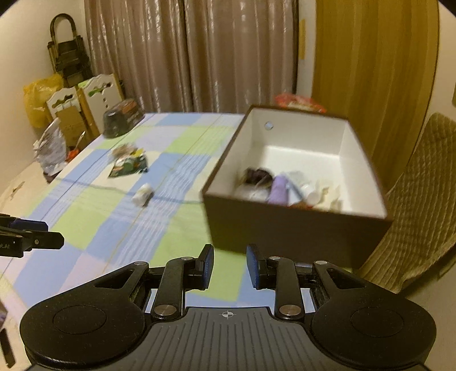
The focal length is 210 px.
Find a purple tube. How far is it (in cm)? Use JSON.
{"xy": [278, 191], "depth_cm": 36.4}
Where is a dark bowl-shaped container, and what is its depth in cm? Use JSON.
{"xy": [122, 118], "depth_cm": 64.7}
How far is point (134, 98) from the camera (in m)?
1.61
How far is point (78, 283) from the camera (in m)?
0.27
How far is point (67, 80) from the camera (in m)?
1.28
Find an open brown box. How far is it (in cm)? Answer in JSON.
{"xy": [285, 231], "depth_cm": 24.8}
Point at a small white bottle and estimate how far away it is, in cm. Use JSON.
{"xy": [142, 195], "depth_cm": 39.7}
